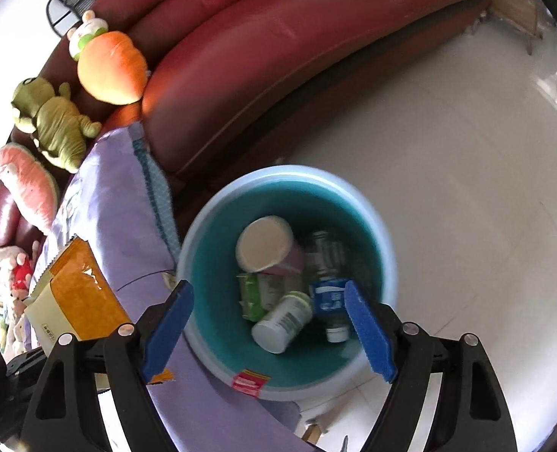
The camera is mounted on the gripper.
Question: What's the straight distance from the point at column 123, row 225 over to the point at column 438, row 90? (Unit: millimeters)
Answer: Approx. 991 millimeters.

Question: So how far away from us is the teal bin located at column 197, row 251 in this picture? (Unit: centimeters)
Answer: Approx. 26.8 centimeters.

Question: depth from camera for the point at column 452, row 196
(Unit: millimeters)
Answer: Approx. 515 millimeters.

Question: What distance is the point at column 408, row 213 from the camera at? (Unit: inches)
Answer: Approx. 22.1 inches.

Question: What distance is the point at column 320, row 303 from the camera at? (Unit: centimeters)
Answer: Approx. 29.1 centimeters.

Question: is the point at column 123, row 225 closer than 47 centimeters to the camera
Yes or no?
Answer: Yes.

